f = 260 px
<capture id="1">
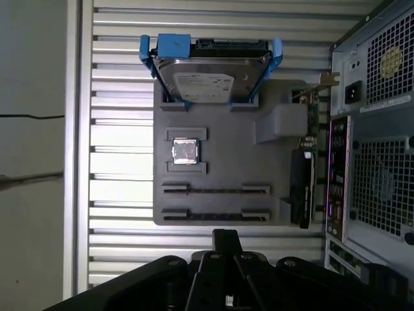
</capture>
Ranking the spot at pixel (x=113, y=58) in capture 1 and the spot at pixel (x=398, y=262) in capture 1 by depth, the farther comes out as the spot at pixel (x=113, y=58) in capture 1.
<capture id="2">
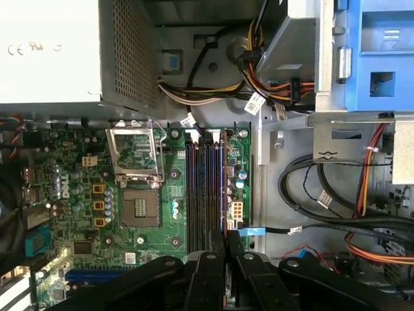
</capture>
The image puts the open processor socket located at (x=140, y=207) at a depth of 27.9 cm.
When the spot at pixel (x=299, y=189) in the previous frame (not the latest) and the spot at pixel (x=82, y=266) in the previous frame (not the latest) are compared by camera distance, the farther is the spot at pixel (x=82, y=266) in the previous frame (not the latest).
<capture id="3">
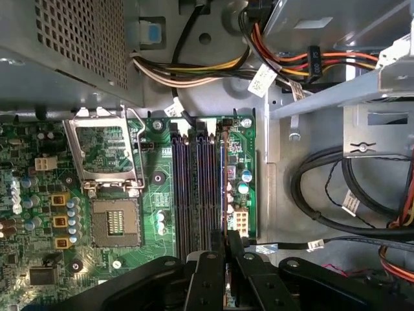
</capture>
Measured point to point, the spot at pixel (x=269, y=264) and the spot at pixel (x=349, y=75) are 17.6 cm apart.
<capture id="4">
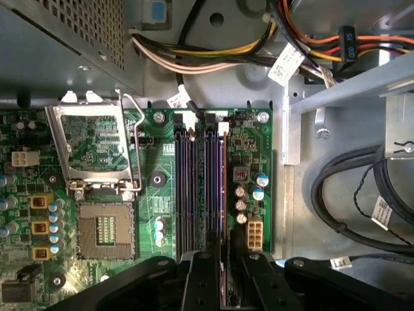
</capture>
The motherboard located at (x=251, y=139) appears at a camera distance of 17.9 cm.
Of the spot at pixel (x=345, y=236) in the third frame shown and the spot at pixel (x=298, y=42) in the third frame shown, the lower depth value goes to the spot at pixel (x=298, y=42) in the third frame shown.
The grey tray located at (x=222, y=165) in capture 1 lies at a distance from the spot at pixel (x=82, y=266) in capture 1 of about 25.1 cm.
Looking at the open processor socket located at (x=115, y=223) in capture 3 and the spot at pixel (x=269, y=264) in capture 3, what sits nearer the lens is the spot at pixel (x=269, y=264) in capture 3.
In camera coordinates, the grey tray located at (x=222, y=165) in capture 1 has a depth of 35.8 cm.
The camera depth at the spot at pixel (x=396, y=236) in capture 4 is 18.6 cm.
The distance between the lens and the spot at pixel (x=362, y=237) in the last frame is 18.0 cm.
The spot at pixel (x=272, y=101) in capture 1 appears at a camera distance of 35.9 cm.
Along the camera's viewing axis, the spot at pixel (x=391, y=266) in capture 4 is 19.6 cm out.
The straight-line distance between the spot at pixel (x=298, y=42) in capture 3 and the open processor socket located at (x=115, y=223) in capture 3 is 19.9 cm.
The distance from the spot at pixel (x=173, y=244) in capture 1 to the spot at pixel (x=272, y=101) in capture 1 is 24.8 cm.
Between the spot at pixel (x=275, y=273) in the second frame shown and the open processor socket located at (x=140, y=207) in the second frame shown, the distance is 20.3 cm.
